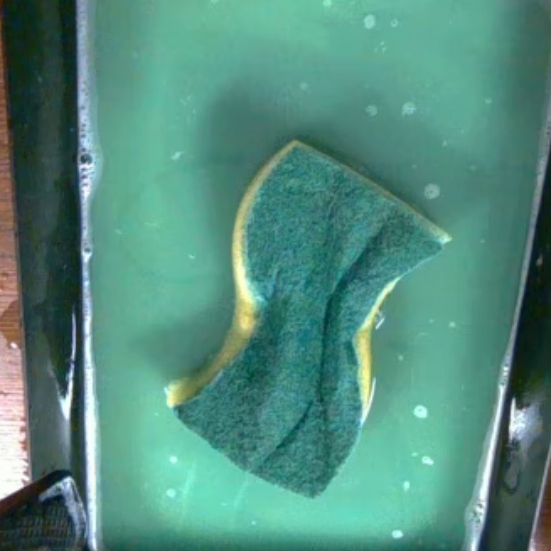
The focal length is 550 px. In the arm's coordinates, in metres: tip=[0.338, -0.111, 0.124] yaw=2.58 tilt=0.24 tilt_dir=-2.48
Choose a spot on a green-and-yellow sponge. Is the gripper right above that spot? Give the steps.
Green-and-yellow sponge: pixel (305, 320)
Where the gripper would land: (332, 326)
Error right in the picture: about -0.010 m
Error up in the picture: about 0.002 m
Picture right, in the arm's axes = (cos(yaw), sin(yaw)) = (cos(2.58), sin(2.58)) = (-0.846, 0.533)
Picture up, in the arm's axes = (-sin(yaw), cos(yaw)) = (-0.533, -0.846)
Move = error right * picture right + error up * picture up = -0.010 * (-0.846, 0.533) + 0.002 * (-0.533, -0.846) = (0.007, -0.007) m
New position = tip + move = (0.338, -0.111) + (0.007, -0.007) = (0.345, -0.118) m
Length of the move = sqrt(0.007^2 + (-0.007)^2) = 0.010 m
Lined up (within 0.02 m)? 0.010 < 0.02, so yes
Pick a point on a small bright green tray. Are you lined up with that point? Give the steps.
Small bright green tray: pixel (137, 101)
Where the gripper would land: (332, 326)
Error right in the picture: about -0.070 m
Error up in the picture: about 0.081 m
Picture right, in the arm's axes = (cos(yaw), sin(yaw)) = (cos(2.58), sin(2.58)) = (-0.846, 0.533)
Picture up, in the arm's axes = (-sin(yaw), cos(yaw)) = (-0.533, -0.846)
Move = error right * picture right + error up * picture up = -0.070 * (-0.846, 0.533) + 0.081 * (-0.533, -0.846) = (0.016, -0.106) m
New position = tip + move = (0.338, -0.111) + (0.016, -0.106) = (0.354, -0.217) m
Length of the move = sqrt(0.016^2 + (-0.106)^2) = 0.107 m
Lined up (within 0.02 m)? 0.107 >= 0.02, so no
